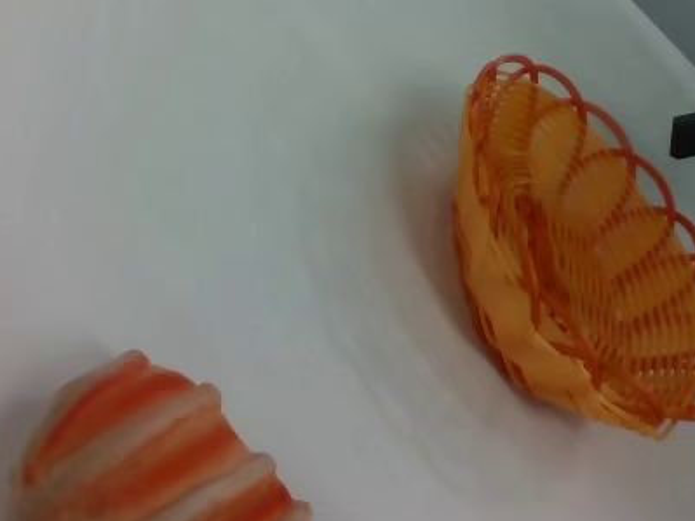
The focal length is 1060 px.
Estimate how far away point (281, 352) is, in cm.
32.6
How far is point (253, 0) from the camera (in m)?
0.452
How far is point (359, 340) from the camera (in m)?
0.354
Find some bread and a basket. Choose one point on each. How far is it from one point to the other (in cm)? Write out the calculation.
Bread: at (159, 473), depth ≈ 22.4 cm
Basket: at (594, 253), depth ≈ 45.6 cm
Gap in the image plane ≈ 15.0 cm
Depth gap = 45.6 - 22.4 = 23.2 cm
Total distance = sqrt(gap in the image plane^2 + depth gap^2) = sqrt(15.0^2 + 23.2^2) = 27.6 cm
